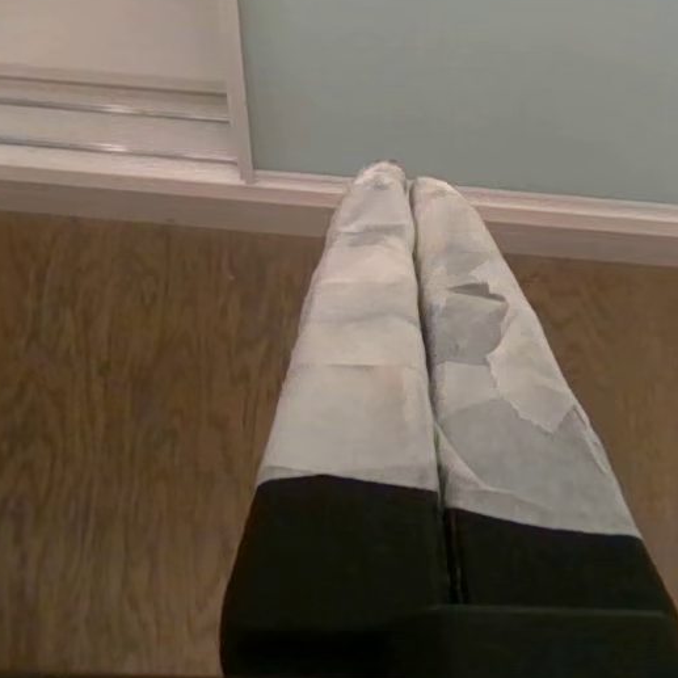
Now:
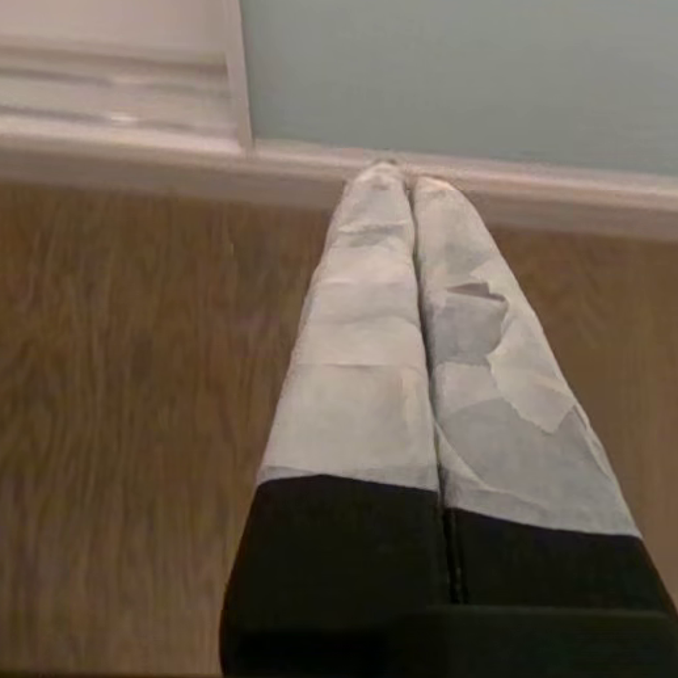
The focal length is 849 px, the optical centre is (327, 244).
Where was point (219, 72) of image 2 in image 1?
[218, 98]
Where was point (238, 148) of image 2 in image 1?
[238, 178]
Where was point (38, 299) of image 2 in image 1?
[36, 332]
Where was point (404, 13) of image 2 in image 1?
[408, 47]
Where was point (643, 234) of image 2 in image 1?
[649, 259]
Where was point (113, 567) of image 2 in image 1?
[115, 608]
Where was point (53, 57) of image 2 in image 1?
[48, 84]
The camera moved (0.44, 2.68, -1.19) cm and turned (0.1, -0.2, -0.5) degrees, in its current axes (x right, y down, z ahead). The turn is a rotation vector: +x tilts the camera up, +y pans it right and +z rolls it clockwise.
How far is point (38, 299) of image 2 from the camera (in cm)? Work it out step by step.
Same point in image 1: (36, 332)
Lens distortion: small
Without the rotation = (36, 332) rotated by (-0.1, 0.2, 0.5) degrees = (38, 331)
Parallax in y = 331 − 299 = 32 px
Pixels from centre = 331 − 244 = 87 px
Depth = (focal length × move down − pixels from centre × move ahead) / parallax = (849 × 2.68 − 87 × (-1.19)) / 32 = (2275.32 − (-103.53)) / 32 = 2378.85 / 32 = 74.3 cm
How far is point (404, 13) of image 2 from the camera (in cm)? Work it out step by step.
Same point in image 1: (408, 47)
Lens distortion: small
Without the rotation = (408, 47) rotated by (-0.1, 0.2, 0.5) degrees = (413, 49)
Parallax in y = 49 − 13 = 36 px
Pixels from centre = 49 − 244 = -195 px
Depth = (focal length × move down − pixels from centre × move ahead) / parallax = (849 × 2.68 − (-195) × (-1.19)) / 36 = (2275.32 − 232.05) / 36 = 2043.27 / 36 = 56.8 cm
